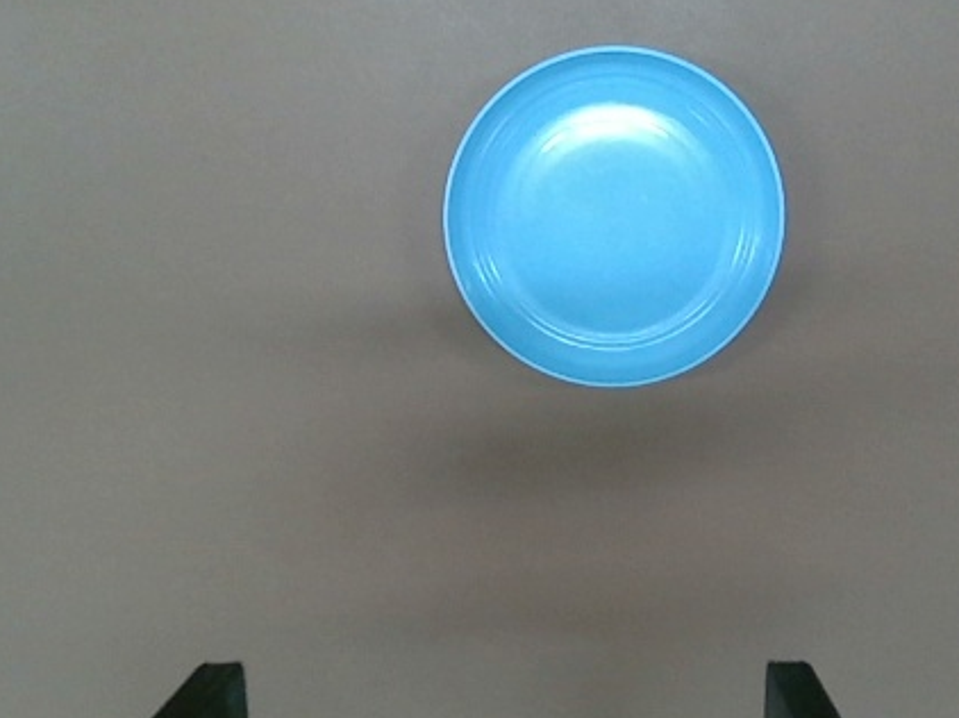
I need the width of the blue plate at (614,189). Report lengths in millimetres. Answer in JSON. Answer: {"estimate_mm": 194}
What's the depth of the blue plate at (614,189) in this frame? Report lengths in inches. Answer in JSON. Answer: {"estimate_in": 20.6}
